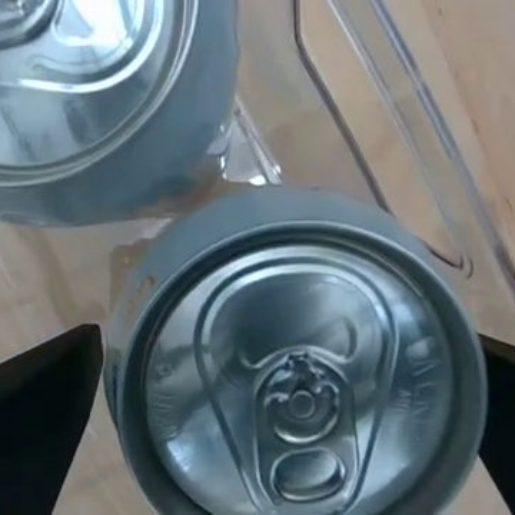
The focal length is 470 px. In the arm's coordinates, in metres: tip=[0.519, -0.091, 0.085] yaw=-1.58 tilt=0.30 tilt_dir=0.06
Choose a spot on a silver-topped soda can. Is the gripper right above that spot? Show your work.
Silver-topped soda can: pixel (299, 375)
Going straight down, the gripper lands at: (276, 338)
Offset right in the image ≈ 0.002 m
Offset up in the image ≈ 0.002 m
Image right, in the arm's axes = (cos(yaw), sin(yaw)) = (cos(-1.58), sin(-1.58)) = (-0.009, -1.000)
Image up, in the arm's axes = (-sin(yaw), cos(yaw)) = (1.000, -0.009)
Move = offset right × image right + offset up × image up = 0.002 × (-0.009, -1.000) + 0.002 × (1.000, -0.009) = (0.002, -0.002) m
Target = tip + move = (0.519, -0.091) + (0.002, -0.002) = (0.521, -0.093) m
Distance to move = √(0.002² + (-0.002)²) = 0.003 m
Lined up (within 0.02 m)? 0.003 < 0.02, so yes
